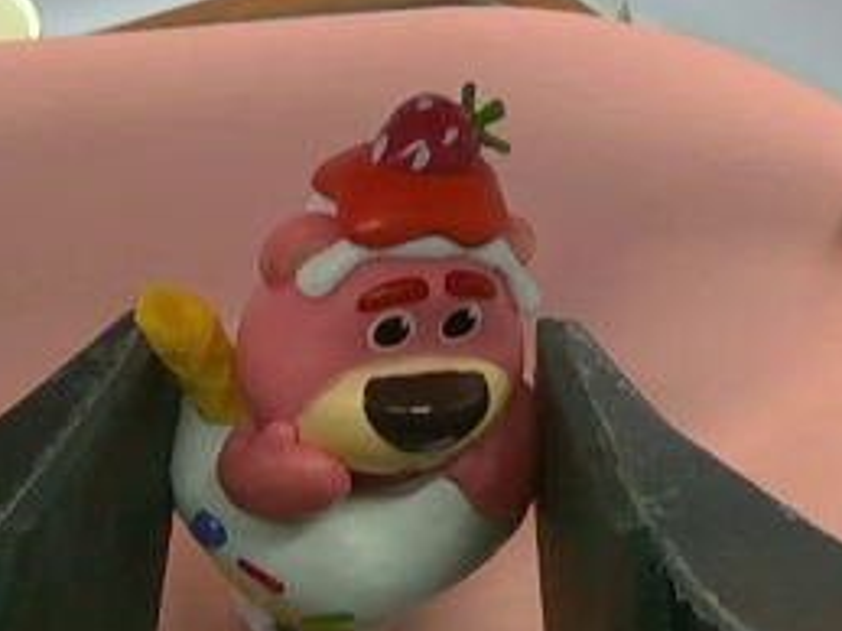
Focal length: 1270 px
The z-distance from the camera to the pink bear toy @ [352, 473] is 0.125 m.
The span of the pink bear toy @ [352, 473] from edge to edge is 0.036 m.
